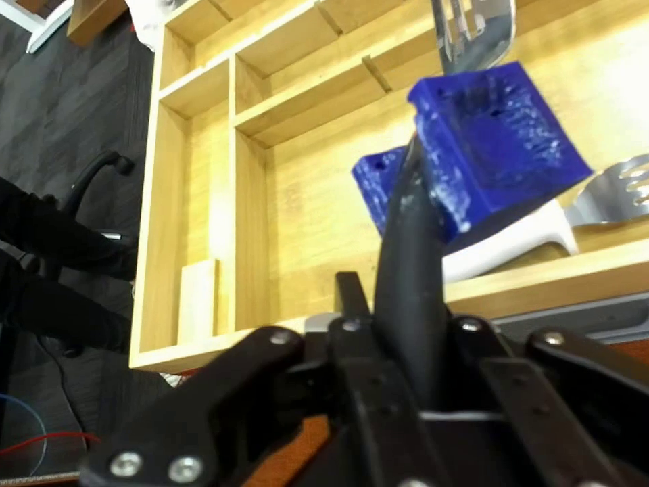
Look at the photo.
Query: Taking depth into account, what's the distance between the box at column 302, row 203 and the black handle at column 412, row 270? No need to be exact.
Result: It comes to 7 inches.
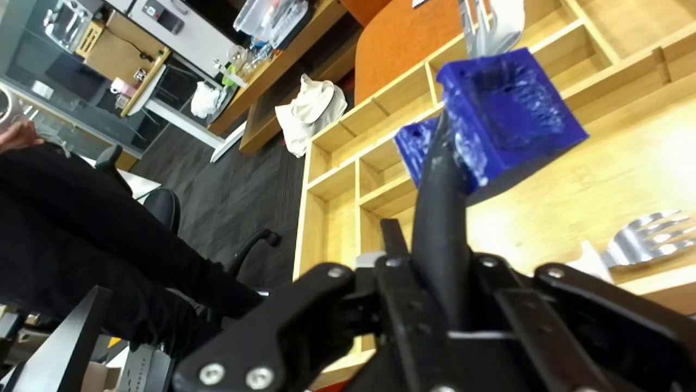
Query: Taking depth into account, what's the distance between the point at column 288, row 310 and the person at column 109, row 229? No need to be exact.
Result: It comes to 36 inches.
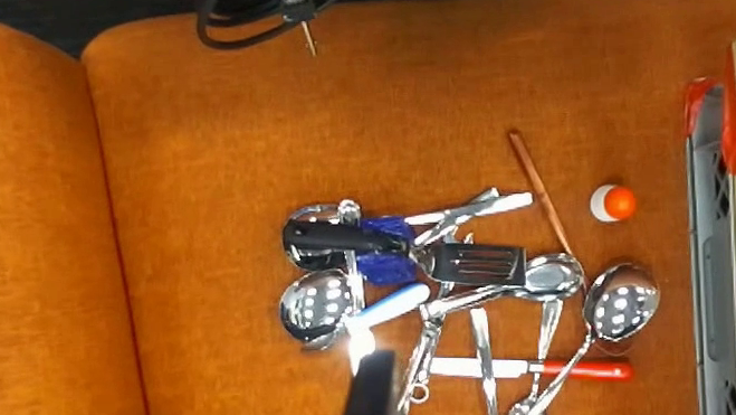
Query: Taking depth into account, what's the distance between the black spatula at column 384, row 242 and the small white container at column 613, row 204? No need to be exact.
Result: It comes to 8 inches.
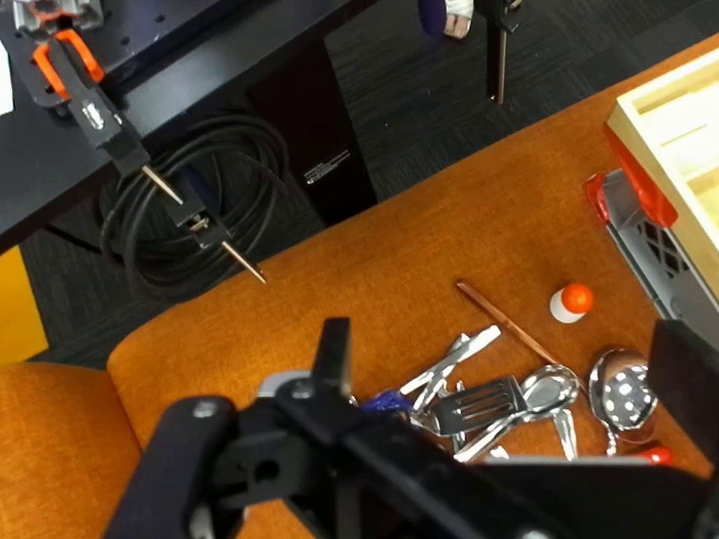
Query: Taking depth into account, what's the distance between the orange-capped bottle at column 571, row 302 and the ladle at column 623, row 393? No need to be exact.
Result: It comes to 4 inches.
